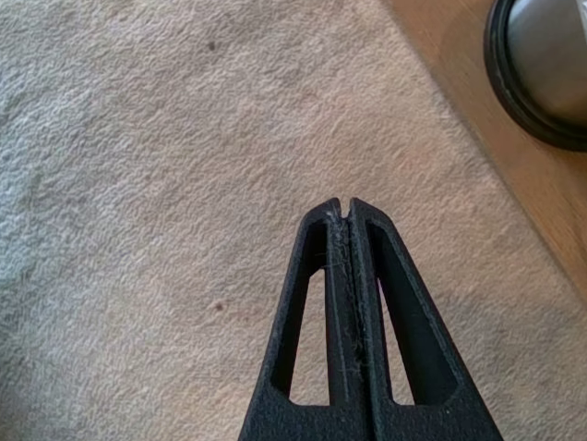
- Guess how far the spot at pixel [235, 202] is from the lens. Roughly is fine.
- 66 cm.
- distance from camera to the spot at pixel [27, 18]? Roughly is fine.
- 68 cm.
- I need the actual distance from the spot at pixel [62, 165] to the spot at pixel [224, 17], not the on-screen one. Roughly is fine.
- 24 cm.
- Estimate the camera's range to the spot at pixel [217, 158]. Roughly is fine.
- 67 cm.
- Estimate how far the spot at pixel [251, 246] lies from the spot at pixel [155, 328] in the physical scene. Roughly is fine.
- 14 cm.
